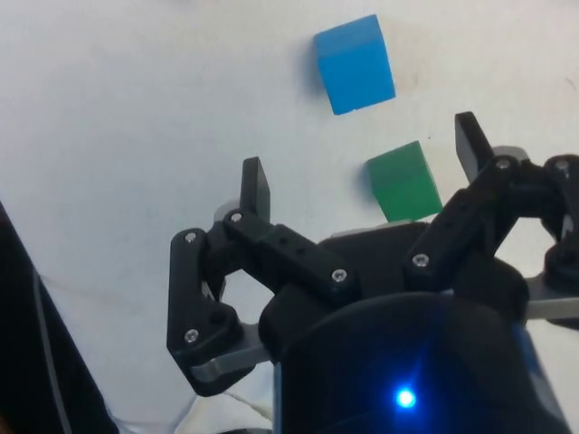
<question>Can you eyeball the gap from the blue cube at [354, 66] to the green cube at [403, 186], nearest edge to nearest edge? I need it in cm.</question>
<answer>8</answer>
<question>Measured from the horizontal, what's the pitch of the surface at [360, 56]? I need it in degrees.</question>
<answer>4</answer>
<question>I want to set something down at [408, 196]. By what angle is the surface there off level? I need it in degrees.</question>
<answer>22</answer>
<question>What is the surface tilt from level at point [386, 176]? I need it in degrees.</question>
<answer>83</answer>
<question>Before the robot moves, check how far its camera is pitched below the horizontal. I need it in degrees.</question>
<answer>52</answer>
